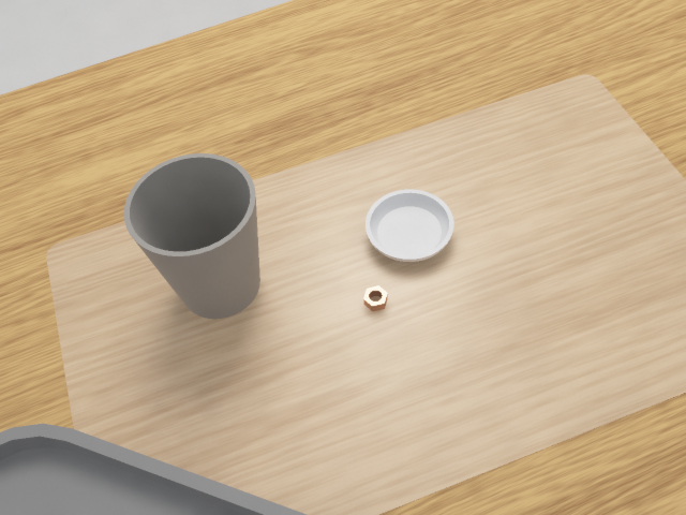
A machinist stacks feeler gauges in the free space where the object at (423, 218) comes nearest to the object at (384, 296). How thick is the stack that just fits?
2 cm.
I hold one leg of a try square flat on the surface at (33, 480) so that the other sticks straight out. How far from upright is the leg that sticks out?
0 degrees.
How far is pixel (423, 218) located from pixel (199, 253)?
16 cm.
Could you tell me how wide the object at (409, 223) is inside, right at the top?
5 cm.
